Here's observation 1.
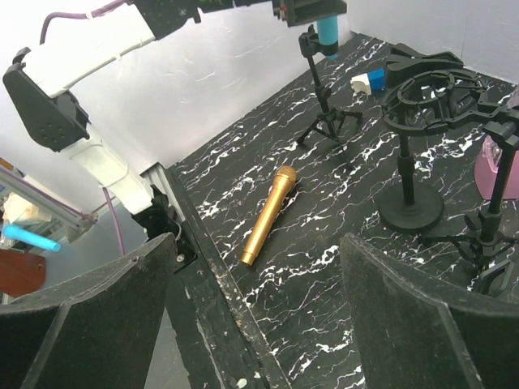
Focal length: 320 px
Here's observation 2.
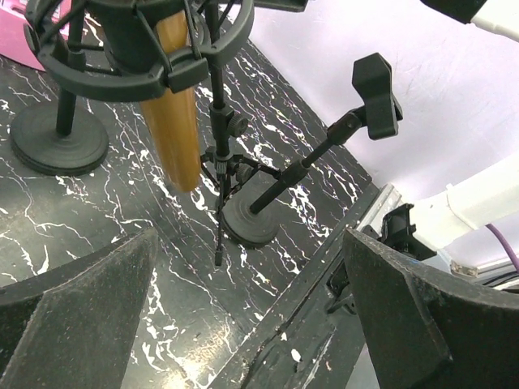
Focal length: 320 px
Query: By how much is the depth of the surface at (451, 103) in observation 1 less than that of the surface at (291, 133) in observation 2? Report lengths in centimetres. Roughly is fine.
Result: 38 cm
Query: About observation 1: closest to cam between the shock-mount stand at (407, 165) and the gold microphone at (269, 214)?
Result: The shock-mount stand
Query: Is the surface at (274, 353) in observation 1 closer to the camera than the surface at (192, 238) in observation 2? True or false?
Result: False
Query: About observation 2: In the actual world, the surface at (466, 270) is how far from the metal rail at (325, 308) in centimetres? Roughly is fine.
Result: 47 cm
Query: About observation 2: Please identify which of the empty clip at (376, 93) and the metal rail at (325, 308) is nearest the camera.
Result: The empty clip
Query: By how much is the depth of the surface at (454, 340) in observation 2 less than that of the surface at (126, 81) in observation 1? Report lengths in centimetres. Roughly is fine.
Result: 74 cm
